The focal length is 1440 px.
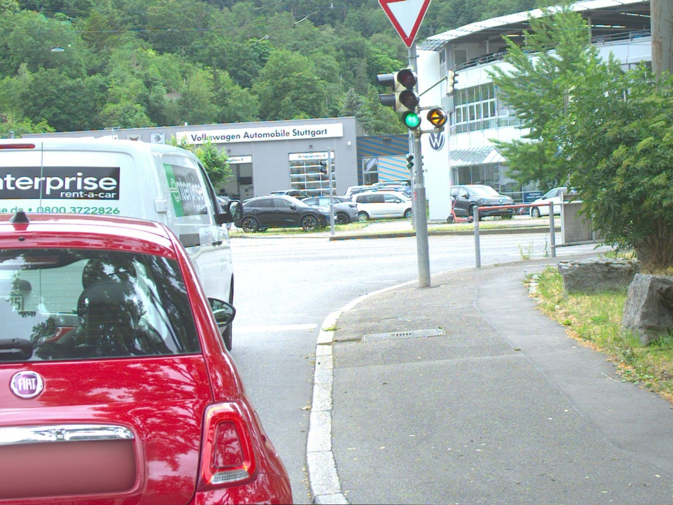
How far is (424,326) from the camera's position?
46.8 ft

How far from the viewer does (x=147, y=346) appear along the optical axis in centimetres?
451

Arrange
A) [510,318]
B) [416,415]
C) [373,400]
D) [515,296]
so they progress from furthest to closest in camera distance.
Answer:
[515,296], [510,318], [373,400], [416,415]

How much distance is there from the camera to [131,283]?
4132 millimetres

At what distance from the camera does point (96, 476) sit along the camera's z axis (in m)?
4.12

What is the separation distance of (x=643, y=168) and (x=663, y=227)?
1.39 meters

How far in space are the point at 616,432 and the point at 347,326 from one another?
6557 millimetres

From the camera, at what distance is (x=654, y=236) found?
18.3 m

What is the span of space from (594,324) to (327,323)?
4013 mm

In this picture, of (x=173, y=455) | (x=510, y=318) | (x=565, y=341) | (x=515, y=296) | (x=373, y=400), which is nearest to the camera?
(x=173, y=455)

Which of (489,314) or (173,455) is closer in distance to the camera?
(173,455)

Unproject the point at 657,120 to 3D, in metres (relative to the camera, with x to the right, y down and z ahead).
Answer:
(4.06, -1.66, 18.33)

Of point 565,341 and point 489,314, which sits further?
point 489,314

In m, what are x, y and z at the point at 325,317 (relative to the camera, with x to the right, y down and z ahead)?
(-0.14, 0.79, 17.47)

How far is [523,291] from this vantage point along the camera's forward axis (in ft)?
57.5

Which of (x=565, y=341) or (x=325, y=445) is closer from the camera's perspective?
(x=325, y=445)

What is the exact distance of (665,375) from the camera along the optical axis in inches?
401

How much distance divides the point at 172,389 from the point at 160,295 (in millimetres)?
280

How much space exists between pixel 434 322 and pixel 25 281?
10287 mm

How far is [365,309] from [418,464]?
33.3 ft

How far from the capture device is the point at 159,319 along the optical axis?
4.56 metres

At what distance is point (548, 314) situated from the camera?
14.8 metres

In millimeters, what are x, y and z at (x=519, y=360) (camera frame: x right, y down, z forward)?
(1469, 855, 11587)
